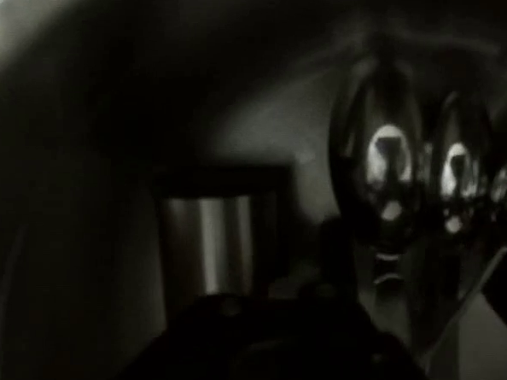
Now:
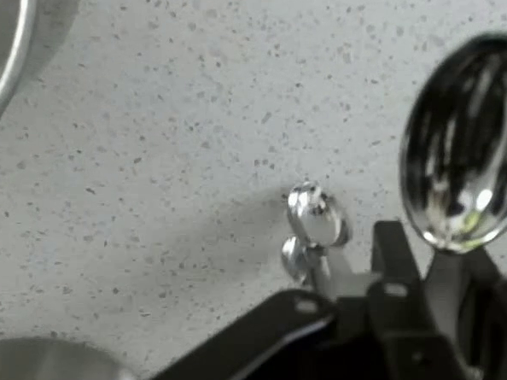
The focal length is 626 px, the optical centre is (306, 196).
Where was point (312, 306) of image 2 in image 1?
on the gripper
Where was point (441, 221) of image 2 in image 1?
moved
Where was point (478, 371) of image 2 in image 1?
on the gripper
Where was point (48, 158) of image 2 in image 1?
out of view
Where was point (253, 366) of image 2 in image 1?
on the gripper
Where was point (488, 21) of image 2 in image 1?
out of view
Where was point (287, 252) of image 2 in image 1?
out of view
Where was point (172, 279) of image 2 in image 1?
out of view
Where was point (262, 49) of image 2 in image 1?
out of view
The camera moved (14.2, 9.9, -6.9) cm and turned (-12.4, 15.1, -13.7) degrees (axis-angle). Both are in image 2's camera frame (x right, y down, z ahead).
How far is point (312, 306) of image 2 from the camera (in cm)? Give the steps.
Match in image 1: it moves with the camera, so can't triangulate
Depth by eye ≈ 11.9 cm
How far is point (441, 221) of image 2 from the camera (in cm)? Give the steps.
Match in image 1: it moved, so can't triangulate
Depth by eye ≈ 15.9 cm
